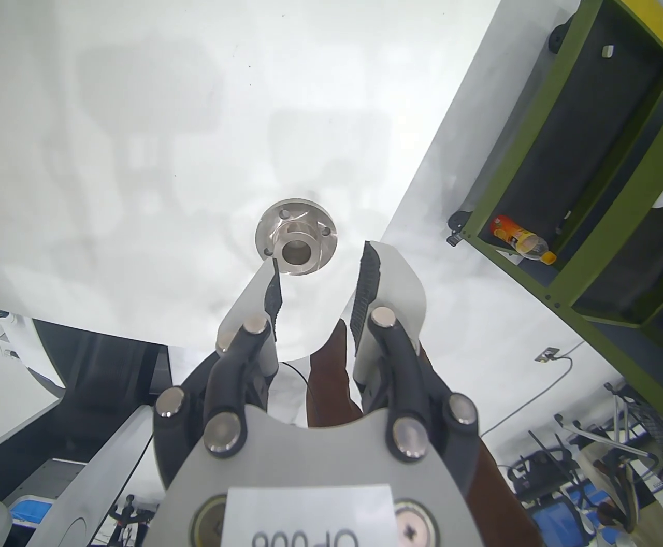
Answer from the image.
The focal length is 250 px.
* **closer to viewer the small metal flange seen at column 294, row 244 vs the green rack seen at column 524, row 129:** small metal flange
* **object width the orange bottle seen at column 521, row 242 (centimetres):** 6.8
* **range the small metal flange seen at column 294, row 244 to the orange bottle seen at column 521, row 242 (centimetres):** 77.4
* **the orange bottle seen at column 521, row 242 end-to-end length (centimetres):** 20.2
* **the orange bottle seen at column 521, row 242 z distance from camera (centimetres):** 66.5
